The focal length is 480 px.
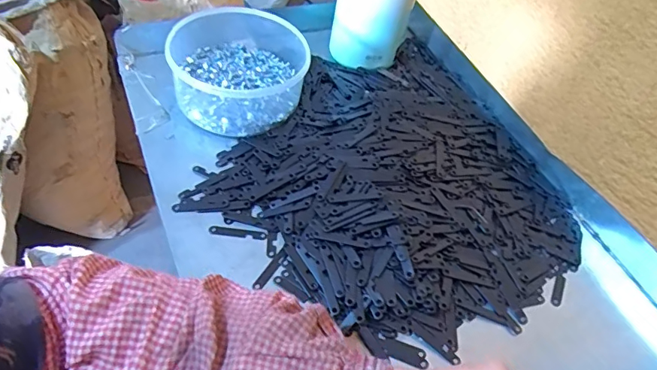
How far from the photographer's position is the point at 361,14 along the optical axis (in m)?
0.577

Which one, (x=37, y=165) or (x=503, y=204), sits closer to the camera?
(x=503, y=204)

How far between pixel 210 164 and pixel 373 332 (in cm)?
22.9

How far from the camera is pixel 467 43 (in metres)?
1.689

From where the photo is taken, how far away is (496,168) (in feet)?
1.716

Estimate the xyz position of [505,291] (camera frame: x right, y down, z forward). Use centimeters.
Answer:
(15.8, 9.5, 43.5)

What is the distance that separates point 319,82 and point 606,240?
0.350m

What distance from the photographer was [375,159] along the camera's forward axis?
0.493 metres

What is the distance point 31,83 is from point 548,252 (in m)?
0.923

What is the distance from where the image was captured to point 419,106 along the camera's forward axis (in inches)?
22.14

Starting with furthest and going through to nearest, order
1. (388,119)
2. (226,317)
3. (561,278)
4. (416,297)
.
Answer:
(388,119)
(561,278)
(416,297)
(226,317)

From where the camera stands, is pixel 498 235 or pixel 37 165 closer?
pixel 498 235

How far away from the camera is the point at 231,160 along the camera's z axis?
490 millimetres

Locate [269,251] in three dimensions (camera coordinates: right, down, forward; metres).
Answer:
(-0.053, 0.060, 0.427)

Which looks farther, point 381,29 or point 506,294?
point 381,29

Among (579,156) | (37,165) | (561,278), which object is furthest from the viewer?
(579,156)

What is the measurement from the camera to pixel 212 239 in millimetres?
423

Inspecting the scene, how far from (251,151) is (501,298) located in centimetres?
27.6

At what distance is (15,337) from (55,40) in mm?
943

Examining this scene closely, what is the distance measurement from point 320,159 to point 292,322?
22.2 centimetres

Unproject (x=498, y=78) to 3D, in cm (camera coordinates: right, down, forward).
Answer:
(54.0, -33.8, 156.6)

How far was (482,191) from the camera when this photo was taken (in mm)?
498

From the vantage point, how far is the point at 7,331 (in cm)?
25.6
